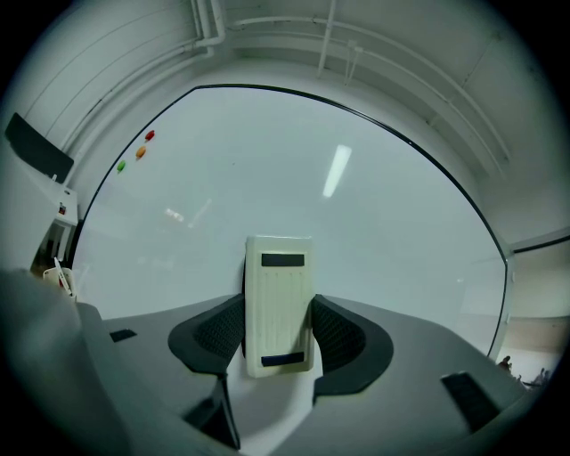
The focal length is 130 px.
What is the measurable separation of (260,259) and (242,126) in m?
0.217

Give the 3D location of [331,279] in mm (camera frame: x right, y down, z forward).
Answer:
(45, 49, 119)

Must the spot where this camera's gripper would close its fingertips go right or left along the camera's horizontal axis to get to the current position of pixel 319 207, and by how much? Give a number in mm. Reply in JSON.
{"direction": "right", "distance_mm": 45}

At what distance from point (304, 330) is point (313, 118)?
280 mm

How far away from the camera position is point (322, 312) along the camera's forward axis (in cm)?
7.7

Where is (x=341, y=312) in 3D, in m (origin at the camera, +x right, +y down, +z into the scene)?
(0.033, 0.049, 0.066)

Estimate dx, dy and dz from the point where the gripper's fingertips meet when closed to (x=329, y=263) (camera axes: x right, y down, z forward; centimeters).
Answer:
(5.1, -1.9, 1.7)

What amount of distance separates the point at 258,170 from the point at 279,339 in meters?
0.170

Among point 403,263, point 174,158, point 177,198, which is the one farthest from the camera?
point 174,158

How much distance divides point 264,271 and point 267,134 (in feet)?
0.625

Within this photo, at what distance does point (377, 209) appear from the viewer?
0.138m

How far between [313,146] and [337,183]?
0.066 metres

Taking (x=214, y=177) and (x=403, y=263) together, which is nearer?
(x=403, y=263)

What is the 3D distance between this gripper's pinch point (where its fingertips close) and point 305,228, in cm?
6.5

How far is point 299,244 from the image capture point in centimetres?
9.7

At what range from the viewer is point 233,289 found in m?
0.118

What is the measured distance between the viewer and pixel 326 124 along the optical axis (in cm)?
18.2

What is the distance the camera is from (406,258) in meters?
0.120

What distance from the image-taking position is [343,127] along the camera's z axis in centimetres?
18.0

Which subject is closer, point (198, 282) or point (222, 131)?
point (198, 282)

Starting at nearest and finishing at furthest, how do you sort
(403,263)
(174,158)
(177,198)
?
(403,263) < (177,198) < (174,158)

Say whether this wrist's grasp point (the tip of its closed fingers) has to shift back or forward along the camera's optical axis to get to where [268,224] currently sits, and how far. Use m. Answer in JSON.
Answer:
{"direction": "forward", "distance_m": 0.029}

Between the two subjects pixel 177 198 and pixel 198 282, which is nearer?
pixel 198 282

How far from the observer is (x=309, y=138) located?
0.171 m

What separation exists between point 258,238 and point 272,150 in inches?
5.13

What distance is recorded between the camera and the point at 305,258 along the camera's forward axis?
9.5 cm

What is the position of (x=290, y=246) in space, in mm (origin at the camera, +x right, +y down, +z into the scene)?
(5, 13, 96)
